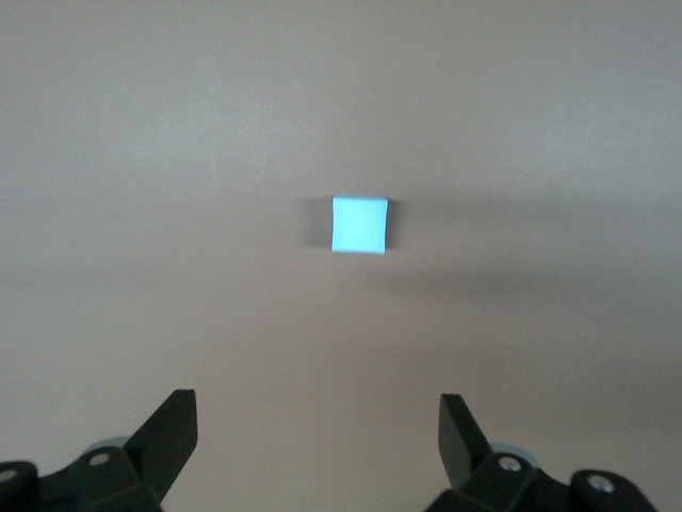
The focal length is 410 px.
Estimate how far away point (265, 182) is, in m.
0.52
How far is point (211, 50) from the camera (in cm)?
48.7
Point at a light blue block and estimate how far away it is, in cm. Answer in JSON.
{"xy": [358, 216], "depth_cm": 46.4}
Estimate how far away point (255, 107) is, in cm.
49.9
